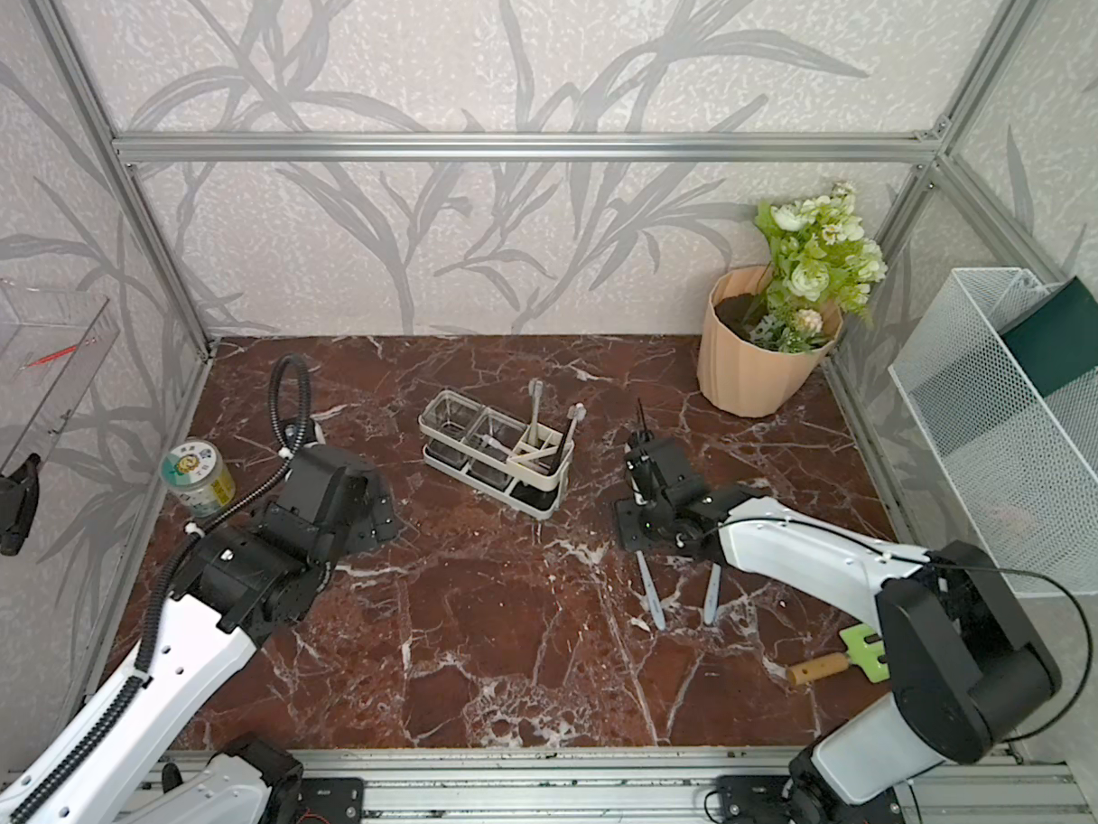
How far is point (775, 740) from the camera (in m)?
0.81
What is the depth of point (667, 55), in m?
0.89
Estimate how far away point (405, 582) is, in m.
0.94
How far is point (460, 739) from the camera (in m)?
0.81
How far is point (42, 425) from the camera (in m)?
0.66
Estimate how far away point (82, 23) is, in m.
0.85
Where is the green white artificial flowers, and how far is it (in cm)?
(825, 271), 93.4 cm
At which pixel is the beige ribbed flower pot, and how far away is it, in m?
(739, 374), 1.025 m
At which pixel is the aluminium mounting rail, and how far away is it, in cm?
(643, 806), 76.5 cm
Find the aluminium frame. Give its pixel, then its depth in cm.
(955, 191), 94.8 cm
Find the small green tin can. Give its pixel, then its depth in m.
(195, 473), 0.951 m
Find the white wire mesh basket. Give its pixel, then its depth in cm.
(1072, 498), 62.8 cm
